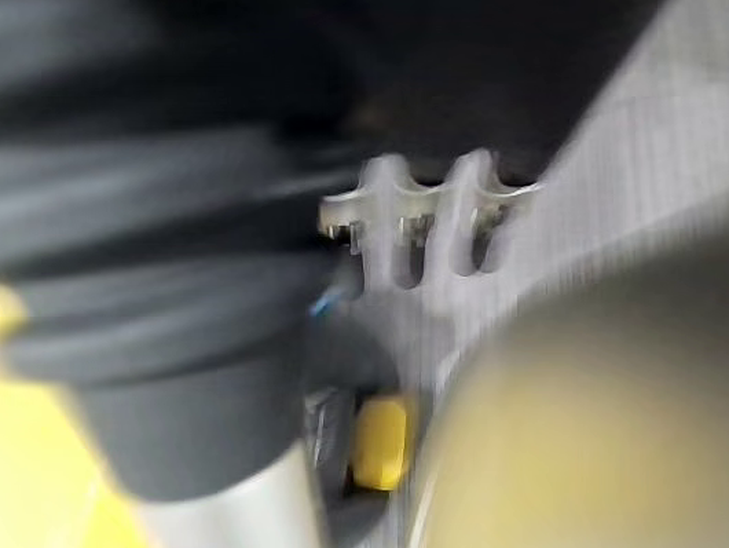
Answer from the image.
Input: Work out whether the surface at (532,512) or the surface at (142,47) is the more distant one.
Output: The surface at (532,512)
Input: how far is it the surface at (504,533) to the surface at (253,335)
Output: Roughly 5.5 centimeters
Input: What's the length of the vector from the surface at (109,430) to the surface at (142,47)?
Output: Roughly 5.8 centimeters
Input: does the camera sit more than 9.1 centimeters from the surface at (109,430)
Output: No
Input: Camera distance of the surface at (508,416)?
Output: Roughly 7.8 centimeters
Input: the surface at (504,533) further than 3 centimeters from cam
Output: Yes
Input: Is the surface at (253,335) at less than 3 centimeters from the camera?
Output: No
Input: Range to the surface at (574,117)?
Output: Roughly 7.4 centimeters
